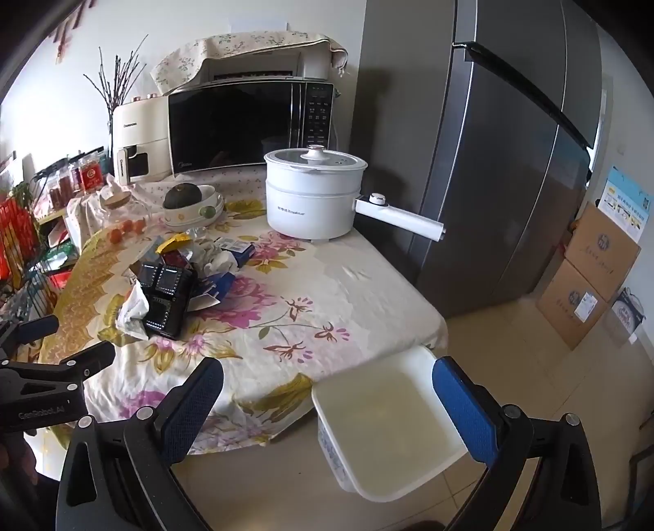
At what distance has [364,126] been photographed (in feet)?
2.466

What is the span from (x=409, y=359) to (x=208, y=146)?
2.307 feet

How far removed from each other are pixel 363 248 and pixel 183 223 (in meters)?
0.436

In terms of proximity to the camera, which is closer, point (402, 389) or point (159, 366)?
point (159, 366)

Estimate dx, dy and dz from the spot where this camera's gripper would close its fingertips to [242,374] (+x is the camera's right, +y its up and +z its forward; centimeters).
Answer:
(-11.2, -7.5, 16.7)

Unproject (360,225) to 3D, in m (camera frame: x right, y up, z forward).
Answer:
(0.116, 0.226, 0.899)

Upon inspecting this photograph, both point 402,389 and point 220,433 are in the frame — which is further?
point 402,389

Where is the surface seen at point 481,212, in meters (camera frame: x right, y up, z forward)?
(0.381, 0.187, 0.525)

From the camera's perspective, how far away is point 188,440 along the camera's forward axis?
0.235 feet

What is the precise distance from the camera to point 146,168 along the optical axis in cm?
56.9

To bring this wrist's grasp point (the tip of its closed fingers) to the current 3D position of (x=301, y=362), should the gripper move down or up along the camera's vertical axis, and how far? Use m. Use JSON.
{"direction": "down", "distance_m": 0.063}

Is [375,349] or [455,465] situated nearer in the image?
[375,349]

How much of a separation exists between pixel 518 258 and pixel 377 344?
0.749 m

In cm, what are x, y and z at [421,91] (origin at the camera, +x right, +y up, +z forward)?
(22.4, 47.4, 44.3)

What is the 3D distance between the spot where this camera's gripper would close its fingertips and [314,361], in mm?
206

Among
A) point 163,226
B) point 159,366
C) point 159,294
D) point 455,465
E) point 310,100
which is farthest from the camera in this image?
point 163,226

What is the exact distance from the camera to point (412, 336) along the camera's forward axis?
1.231 ft

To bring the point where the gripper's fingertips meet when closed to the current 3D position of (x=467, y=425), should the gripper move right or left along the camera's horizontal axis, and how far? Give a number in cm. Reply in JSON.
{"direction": "right", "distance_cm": 5.0}

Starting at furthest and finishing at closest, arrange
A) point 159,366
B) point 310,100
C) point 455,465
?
point 310,100
point 455,465
point 159,366

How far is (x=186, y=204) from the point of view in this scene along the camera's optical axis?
0.521 meters

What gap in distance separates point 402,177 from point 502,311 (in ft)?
2.394

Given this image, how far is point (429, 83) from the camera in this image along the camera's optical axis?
15.95 inches

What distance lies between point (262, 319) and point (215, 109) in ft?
1.805

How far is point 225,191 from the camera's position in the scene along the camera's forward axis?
0.671m

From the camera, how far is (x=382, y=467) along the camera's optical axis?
0.403 metres

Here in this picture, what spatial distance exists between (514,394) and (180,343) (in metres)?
0.904

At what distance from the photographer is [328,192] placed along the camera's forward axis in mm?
481
